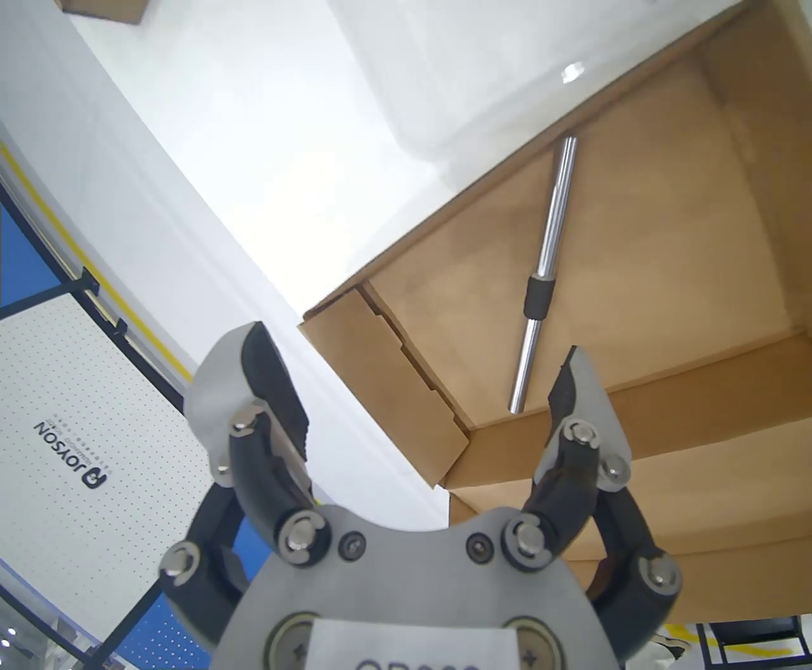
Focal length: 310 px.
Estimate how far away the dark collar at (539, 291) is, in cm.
22.3
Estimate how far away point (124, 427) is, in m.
1.294
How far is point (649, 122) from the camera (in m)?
0.158
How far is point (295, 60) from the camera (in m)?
0.215
